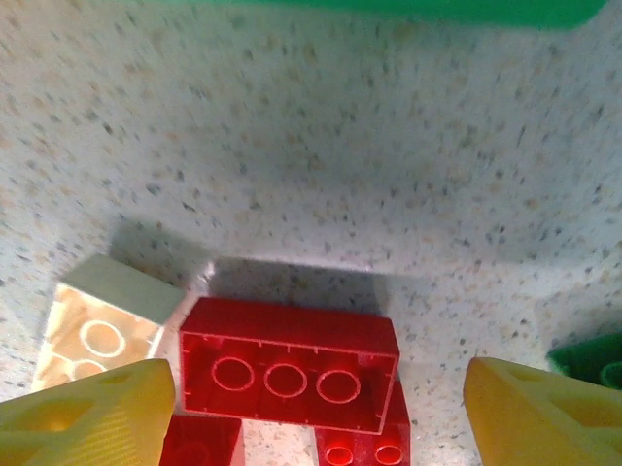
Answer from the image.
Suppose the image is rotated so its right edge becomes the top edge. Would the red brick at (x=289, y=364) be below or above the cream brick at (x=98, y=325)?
Above

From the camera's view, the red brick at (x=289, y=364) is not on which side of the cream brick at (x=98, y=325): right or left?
Left

